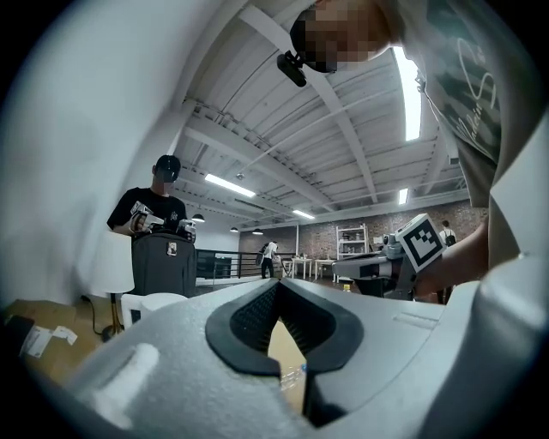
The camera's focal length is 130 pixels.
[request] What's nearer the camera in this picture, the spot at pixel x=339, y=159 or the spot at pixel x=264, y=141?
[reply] The spot at pixel x=264, y=141.
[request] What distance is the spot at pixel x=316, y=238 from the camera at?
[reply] 5.30 meters.
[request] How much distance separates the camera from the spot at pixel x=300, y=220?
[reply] 5.53 meters.
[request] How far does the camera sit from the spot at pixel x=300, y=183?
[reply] 3.29 meters.
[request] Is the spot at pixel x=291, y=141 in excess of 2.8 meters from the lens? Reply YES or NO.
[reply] NO.
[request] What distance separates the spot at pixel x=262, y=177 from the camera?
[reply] 3.44 meters.
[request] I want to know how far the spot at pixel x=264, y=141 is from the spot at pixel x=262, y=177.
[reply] 1.31 meters.
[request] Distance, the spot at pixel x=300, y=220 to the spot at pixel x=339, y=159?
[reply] 3.35 meters.
